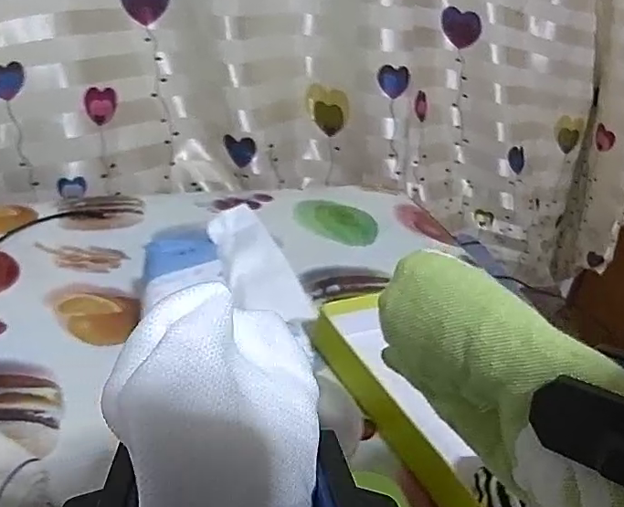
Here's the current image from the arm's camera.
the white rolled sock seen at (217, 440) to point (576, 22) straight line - 980 mm
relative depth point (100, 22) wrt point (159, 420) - 528 mm
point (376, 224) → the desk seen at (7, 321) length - 383 mm
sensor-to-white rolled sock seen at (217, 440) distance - 86 mm
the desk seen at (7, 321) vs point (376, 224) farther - point (376, 224)
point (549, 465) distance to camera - 127 mm
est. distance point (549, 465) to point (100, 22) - 666 mm
